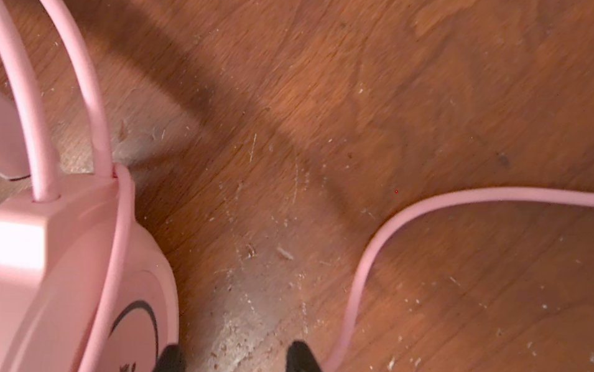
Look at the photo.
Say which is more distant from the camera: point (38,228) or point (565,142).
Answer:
point (565,142)
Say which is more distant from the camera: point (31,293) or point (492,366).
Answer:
point (492,366)
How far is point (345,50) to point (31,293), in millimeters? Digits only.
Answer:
122
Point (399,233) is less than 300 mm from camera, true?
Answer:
Yes.
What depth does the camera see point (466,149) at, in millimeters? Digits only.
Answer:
158
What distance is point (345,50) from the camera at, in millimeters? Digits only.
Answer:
154
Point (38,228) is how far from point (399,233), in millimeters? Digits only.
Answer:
121
